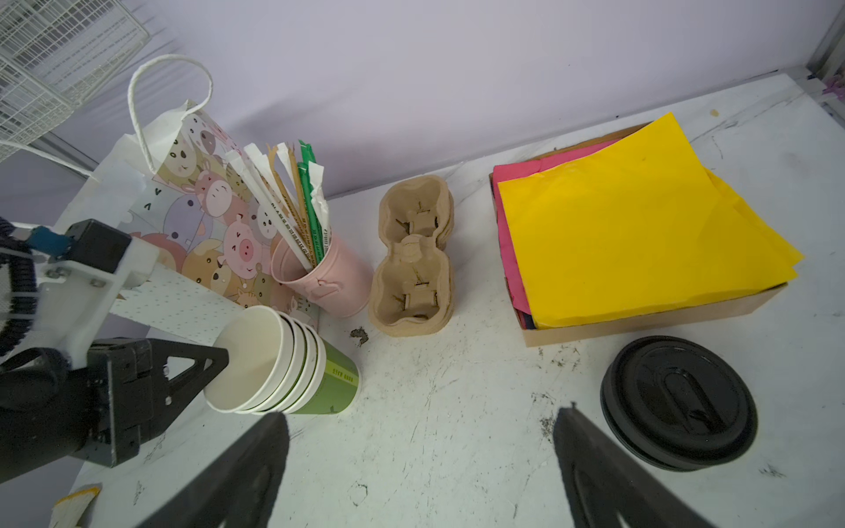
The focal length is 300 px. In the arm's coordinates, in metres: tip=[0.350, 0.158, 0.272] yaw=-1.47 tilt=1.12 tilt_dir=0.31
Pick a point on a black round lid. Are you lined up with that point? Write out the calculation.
Black round lid: at (676, 398)
Going straight down, the gripper lands at: (517, 460)
Offset right in the image ~ 0.132 m
Offset up in the image ~ 0.034 m
Image right, in the arm's axes = (cos(yaw), sin(yaw)) = (cos(-1.47), sin(-1.47)) = (0.101, -0.995)
Image up, in the arm's axes = (-sin(yaw), cos(yaw)) = (0.995, 0.101)
Move = offset right * image right + offset up * image up = 0.132 * (0.101, -0.995) + 0.034 * (0.995, 0.101) = (0.047, -0.128) m
Target = tip + move = (0.350, 0.158) + (0.047, -0.128) = (0.397, 0.030) m
Length of the move = sqrt(0.047**2 + (-0.128)**2) = 0.136 m
Lined up (within 0.02 m)? 0.136 >= 0.02, so no
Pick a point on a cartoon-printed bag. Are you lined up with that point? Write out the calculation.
Cartoon-printed bag: at (165, 189)
Going straight down, the gripper lands at: (517, 460)
Offset right in the image ~ -0.247 m
Offset up in the image ~ 0.194 m
Image right, in the arm's axes = (cos(yaw), sin(yaw)) = (cos(-1.47), sin(-1.47)) = (0.101, -0.995)
Image up, in the arm's axes = (-sin(yaw), cos(yaw)) = (0.995, 0.101)
Move = offset right * image right + offset up * image up = -0.247 * (0.101, -0.995) + 0.194 * (0.995, 0.101) = (0.168, 0.265) m
Target = tip + move = (0.350, 0.158) + (0.168, 0.265) = (0.518, 0.423) m
Length of the move = sqrt(0.168**2 + 0.265**2) = 0.314 m
Lined up (within 0.02 m)? 0.314 >= 0.02, so no
